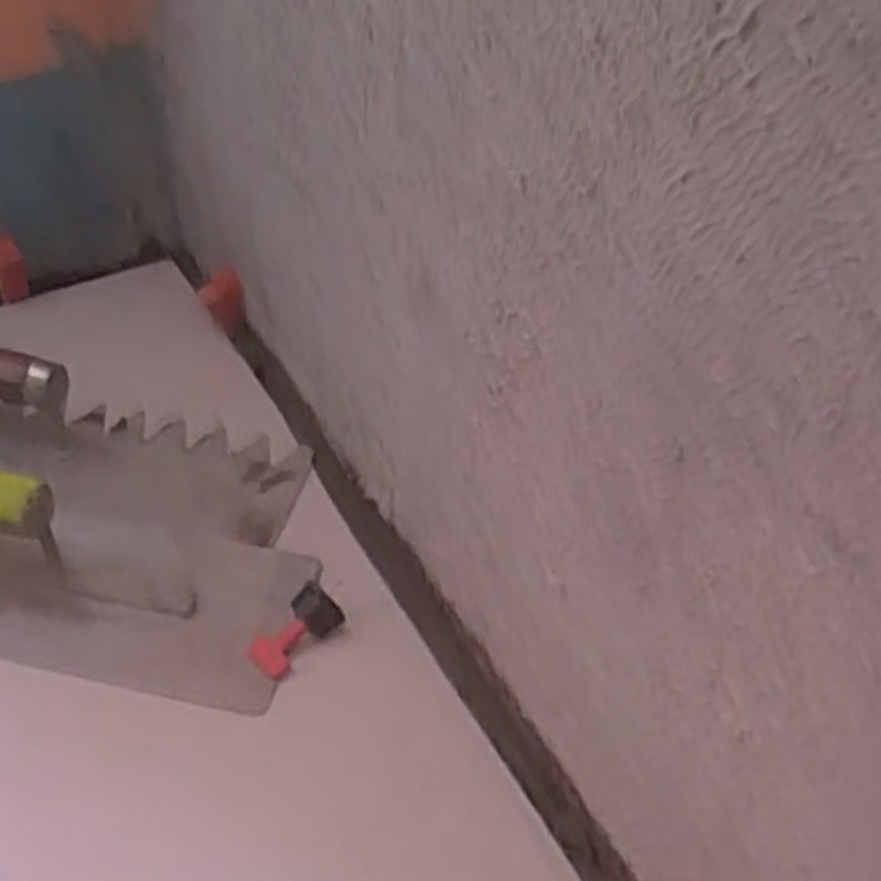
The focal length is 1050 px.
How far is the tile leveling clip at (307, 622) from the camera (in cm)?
57.8
